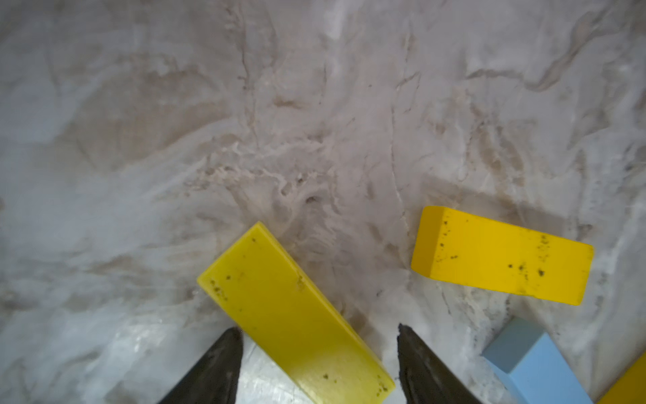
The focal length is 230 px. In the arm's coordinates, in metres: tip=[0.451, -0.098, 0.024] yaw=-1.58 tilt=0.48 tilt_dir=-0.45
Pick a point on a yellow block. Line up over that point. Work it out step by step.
Yellow block: at (293, 315)
Going straight down, the gripper lands at: (319, 338)
Gap right in the image ≈ -0.011 m
Gap up in the image ≈ 0.011 m
Image right, in the arm's axes = (cos(yaw), sin(yaw)) = (cos(-1.58), sin(-1.58)) = (-0.009, -1.000)
Image up, in the arm's axes = (-sin(yaw), cos(yaw)) = (1.000, -0.009)
Move = gap right * image right + gap up * image up = -0.011 * (-0.009, -1.000) + 0.011 * (1.000, -0.009) = (0.011, 0.011) m
Target = tip + move = (0.451, -0.098) + (0.011, 0.011) = (0.462, -0.087) m
Length of the move = sqrt(0.011^2 + 0.011^2) = 0.016 m
Lined up before moving (within 0.02 m)? 0.016 < 0.02, so yes
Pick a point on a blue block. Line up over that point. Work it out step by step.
Blue block: at (531, 360)
Going straight down, the gripper lands at: (319, 338)
Gap right in the image ≈ 0.108 m
Gap up in the image ≈ -0.022 m
Image right, in the arm's axes = (cos(yaw), sin(yaw)) = (cos(-1.58), sin(-1.58)) = (-0.009, -1.000)
Image up, in the arm's axes = (-sin(yaw), cos(yaw)) = (1.000, -0.009)
Move = gap right * image right + gap up * image up = 0.108 * (-0.009, -1.000) + (-0.022) * (1.000, -0.009) = (-0.023, -0.108) m
Target = tip + move = (0.451, -0.098) + (-0.023, -0.108) = (0.428, -0.206) m
Length of the move = sqrt((-0.023)^2 + (-0.108)^2) = 0.110 m
Lined up before moving (within 0.02 m)? 0.110 >= 0.02, so no
